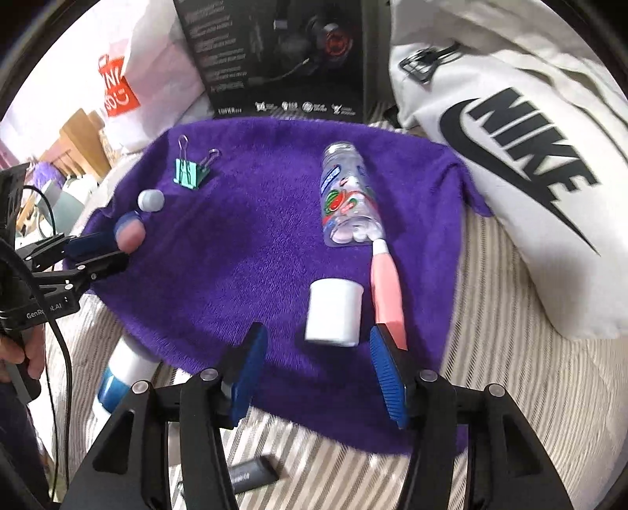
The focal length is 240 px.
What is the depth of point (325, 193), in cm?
15.7
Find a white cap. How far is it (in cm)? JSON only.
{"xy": [334, 312], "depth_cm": 11.7}
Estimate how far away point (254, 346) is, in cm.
9.4
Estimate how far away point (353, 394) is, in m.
0.118
